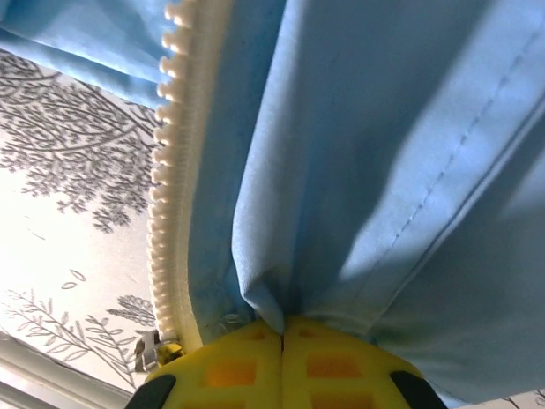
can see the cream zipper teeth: yep
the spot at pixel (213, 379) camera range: 66 millimeters
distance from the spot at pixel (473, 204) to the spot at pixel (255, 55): 56 millimeters
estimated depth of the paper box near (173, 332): not visible
